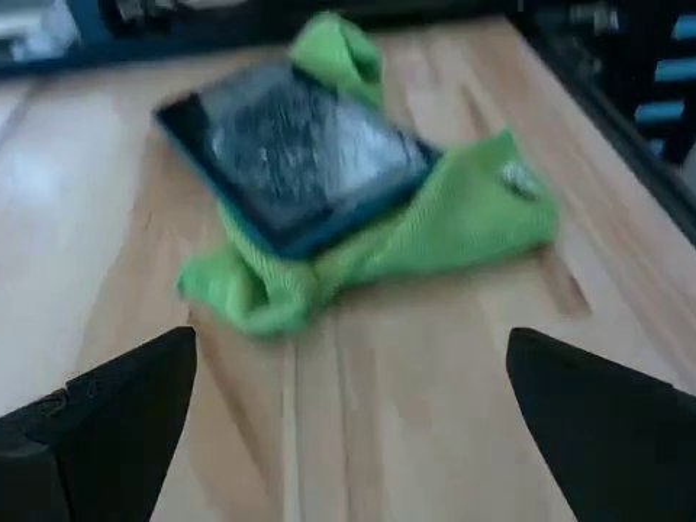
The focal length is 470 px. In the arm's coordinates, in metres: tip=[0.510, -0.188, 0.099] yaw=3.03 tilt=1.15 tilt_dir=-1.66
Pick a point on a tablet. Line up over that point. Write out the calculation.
Tablet: pixel (293, 145)
Spot straight below the gripper: (355, 489)
Error right in the picture ≈ -0.023 m
Error up in the picture ≈ 0.183 m
Picture right, in the arm's axes = (cos(yaw), sin(yaw)) = (cos(3.03), sin(3.03)) = (-0.994, 0.111)
Picture up, in the arm's axes = (-sin(yaw), cos(yaw)) = (-0.111, -0.994)
Move = error right · picture right + error up · picture up = -0.023 · (-0.994, 0.111) + 0.183 · (-0.111, -0.994) = (0.003, -0.184) m
Target = tip + move = (0.510, -0.188) + (0.003, -0.184) = (0.513, -0.372) m
Length of the move = √(0.003² + (-0.184)²) = 0.184 m
Already lined up (within 0.02 m)? 0.184 ≥ 0.02, so no
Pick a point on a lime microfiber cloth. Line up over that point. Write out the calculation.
Lime microfiber cloth: pixel (451, 218)
Spot straight below the gripper: (355, 489)
Error right in the picture ≈ 0.055 m
Error up in the picture ≈ 0.114 m
Picture right, in the arm's axes = (cos(yaw), sin(yaw)) = (cos(3.03), sin(3.03)) = (-0.994, 0.111)
Picture up, in the arm's axes = (-sin(yaw), cos(yaw)) = (-0.111, -0.994)
Move = error right · picture right + error up · picture up = 0.055 · (-0.994, 0.111) + 0.114 · (-0.111, -0.994) = (-0.067, -0.107) m
Target = tip + move = (0.510, -0.188) + (-0.067, -0.107) = (0.443, -0.295) m
Length of the move = √((-0.067)² + (-0.107)²) = 0.126 m
Already lined up (within 0.02 m)? 0.126 ≥ 0.02, so no
